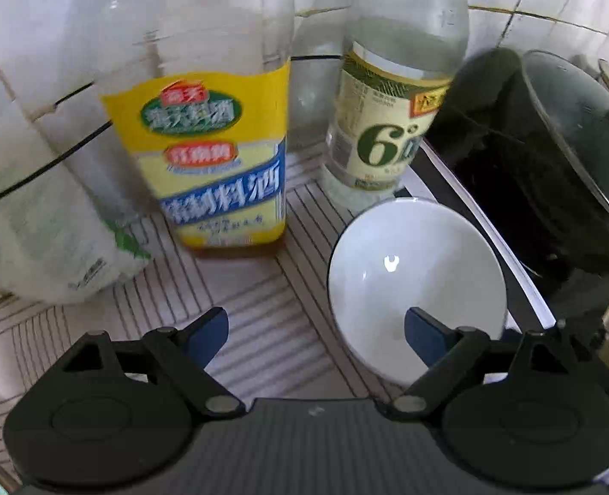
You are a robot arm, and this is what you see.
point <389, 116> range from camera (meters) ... 0.153
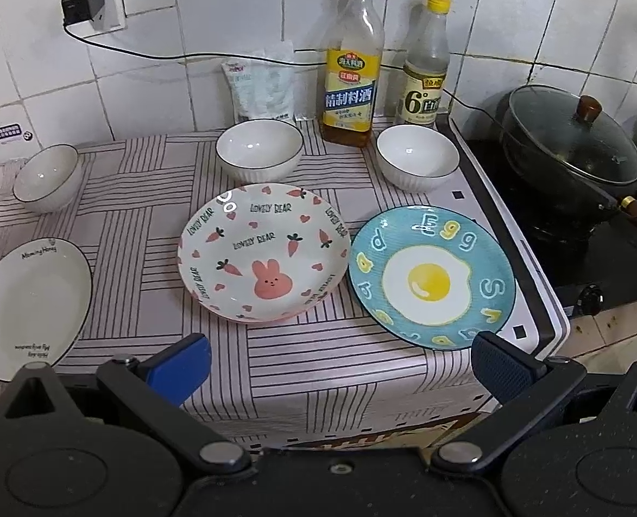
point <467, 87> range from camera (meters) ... 0.615
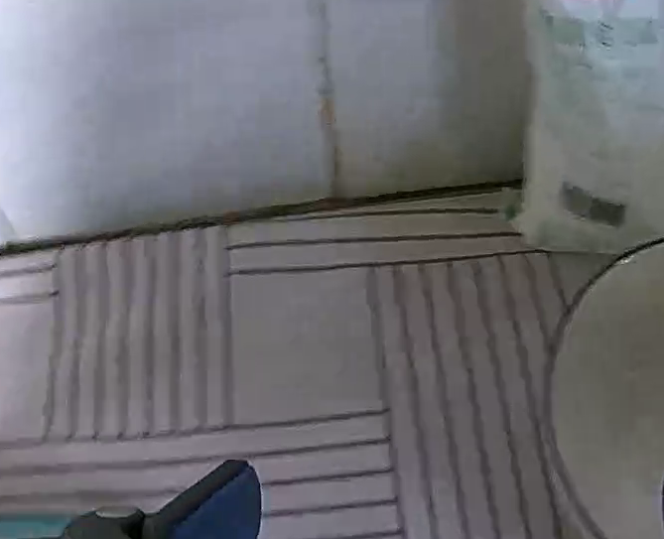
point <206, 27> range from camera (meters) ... 0.190
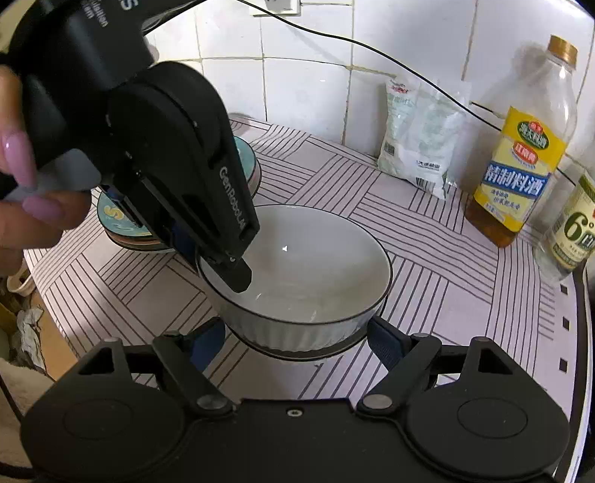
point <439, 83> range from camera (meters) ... 0.262
